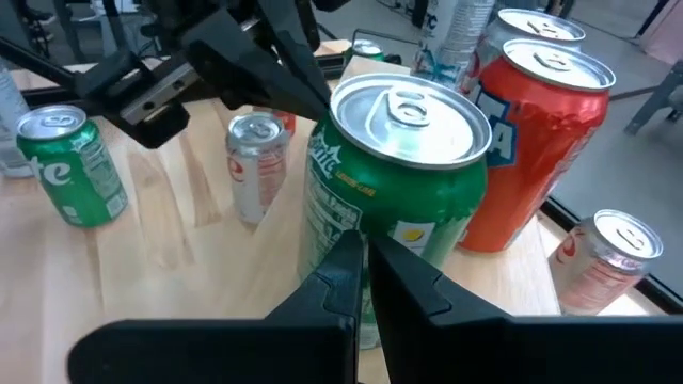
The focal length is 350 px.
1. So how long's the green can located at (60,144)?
That's around 5.0 in.
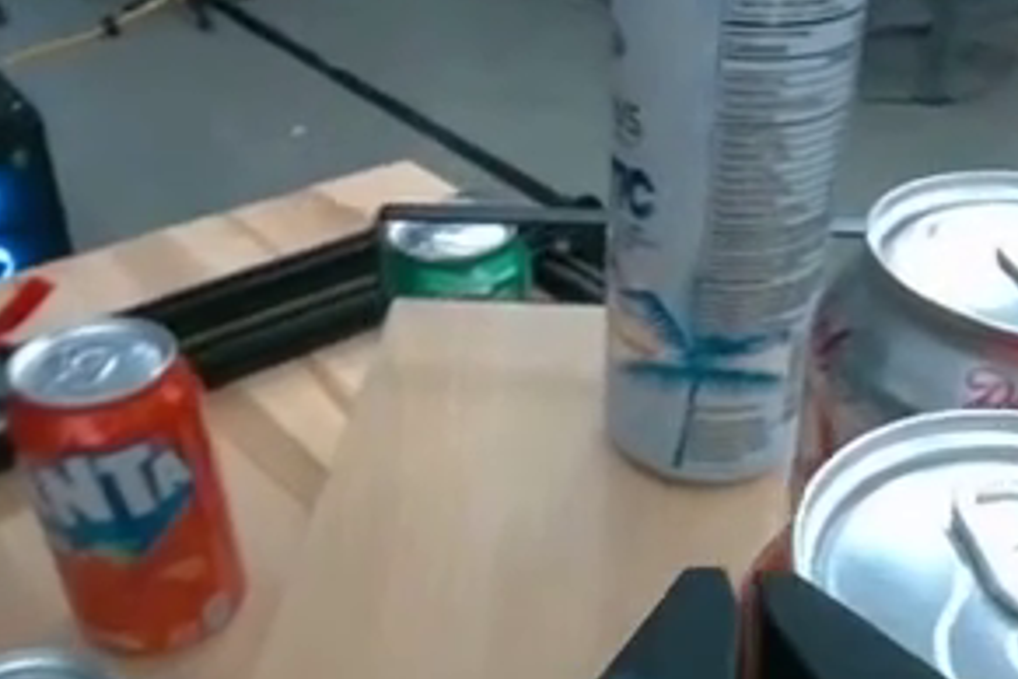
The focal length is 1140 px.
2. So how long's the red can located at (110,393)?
That's around 4.9 in.
